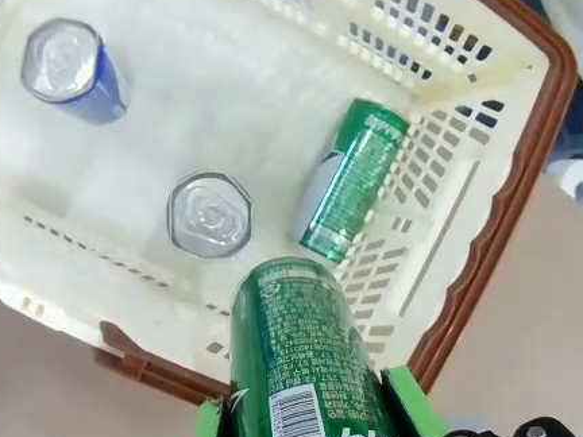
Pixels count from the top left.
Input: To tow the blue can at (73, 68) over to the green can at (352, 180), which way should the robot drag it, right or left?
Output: right
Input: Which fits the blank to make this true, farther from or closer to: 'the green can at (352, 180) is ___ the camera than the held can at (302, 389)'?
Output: farther from
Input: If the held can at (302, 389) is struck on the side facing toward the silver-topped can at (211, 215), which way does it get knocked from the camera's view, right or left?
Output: right
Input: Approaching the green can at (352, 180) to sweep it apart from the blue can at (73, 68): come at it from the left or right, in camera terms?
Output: left
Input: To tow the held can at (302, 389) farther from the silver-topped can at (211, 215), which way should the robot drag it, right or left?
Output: right
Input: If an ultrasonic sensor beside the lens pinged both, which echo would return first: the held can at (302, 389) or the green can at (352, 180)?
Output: the held can
